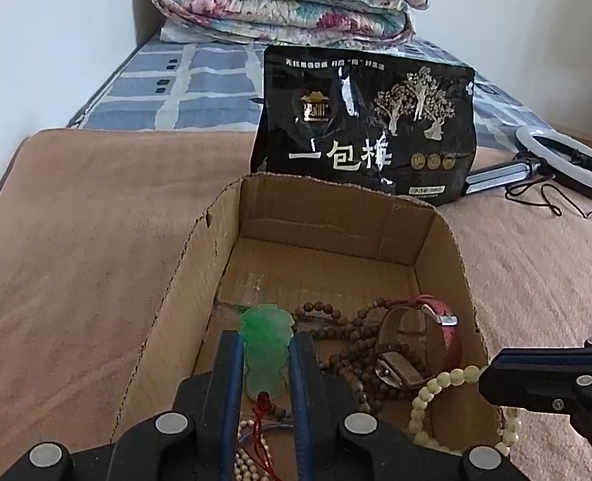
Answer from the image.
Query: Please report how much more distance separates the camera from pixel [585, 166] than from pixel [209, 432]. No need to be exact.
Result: 21 inches
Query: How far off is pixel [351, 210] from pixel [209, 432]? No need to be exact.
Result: 10 inches
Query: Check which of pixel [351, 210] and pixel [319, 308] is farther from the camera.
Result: Pixel [351, 210]
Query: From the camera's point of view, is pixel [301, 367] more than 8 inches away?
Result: No
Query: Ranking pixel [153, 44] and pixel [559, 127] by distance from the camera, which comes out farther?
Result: Pixel [559, 127]
